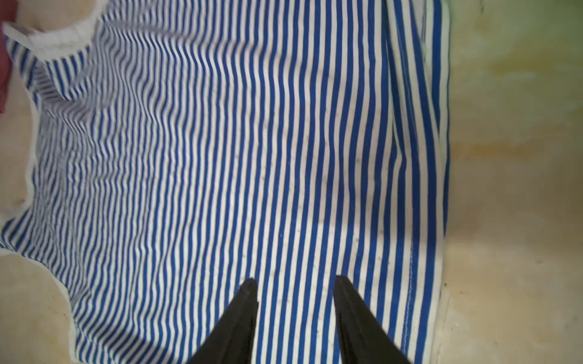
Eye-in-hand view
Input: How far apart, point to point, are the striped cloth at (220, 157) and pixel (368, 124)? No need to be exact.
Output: The real-world distance between the striped cloth at (220, 157) and pixel (368, 124) is approximately 13cm.
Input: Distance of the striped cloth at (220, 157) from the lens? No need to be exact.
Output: The estimated depth of the striped cloth at (220, 157) from the camera is 19cm.
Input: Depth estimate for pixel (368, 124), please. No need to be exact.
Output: The image puts pixel (368, 124) at a depth of 15cm.
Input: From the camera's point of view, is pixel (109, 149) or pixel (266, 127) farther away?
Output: Comparing pixel (266, 127) with pixel (109, 149), the object at greater depth is pixel (109, 149).
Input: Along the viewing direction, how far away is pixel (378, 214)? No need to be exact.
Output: The depth of pixel (378, 214) is 15cm.
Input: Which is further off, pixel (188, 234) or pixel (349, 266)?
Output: Seen from the camera, of pixel (188, 234) and pixel (349, 266) the further one is pixel (188, 234).
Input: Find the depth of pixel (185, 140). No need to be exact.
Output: Along the camera's viewing axis, pixel (185, 140) is 21cm out.
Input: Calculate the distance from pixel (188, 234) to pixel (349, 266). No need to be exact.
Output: Pixel (188, 234) and pixel (349, 266) sit about 15cm from each other.
